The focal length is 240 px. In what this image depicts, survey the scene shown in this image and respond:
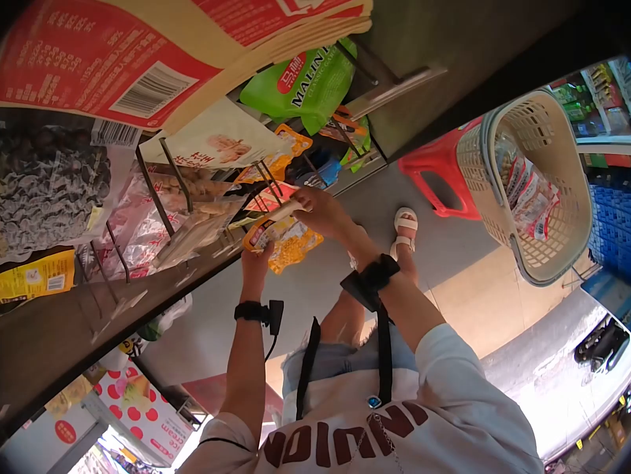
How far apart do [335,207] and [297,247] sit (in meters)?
0.249

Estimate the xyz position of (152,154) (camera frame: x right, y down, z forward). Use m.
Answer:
(-0.201, -0.105, 0.239)

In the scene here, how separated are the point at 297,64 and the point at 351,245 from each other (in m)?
0.235

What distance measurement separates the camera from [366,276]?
0.329 meters

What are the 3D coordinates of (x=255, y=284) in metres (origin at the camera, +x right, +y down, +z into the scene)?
(-0.119, 0.093, 0.465)

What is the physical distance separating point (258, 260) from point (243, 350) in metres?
0.180

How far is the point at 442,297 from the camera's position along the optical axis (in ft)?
4.099

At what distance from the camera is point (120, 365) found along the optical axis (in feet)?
1.172

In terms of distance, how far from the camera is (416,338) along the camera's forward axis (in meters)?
0.302

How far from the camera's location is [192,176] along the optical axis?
1.257 feet

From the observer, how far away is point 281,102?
0.688 ft

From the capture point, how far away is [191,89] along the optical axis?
0.083 m

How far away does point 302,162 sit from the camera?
732 millimetres

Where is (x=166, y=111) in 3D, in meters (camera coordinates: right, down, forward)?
(-0.073, -0.063, 0.091)

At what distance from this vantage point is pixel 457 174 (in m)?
0.585
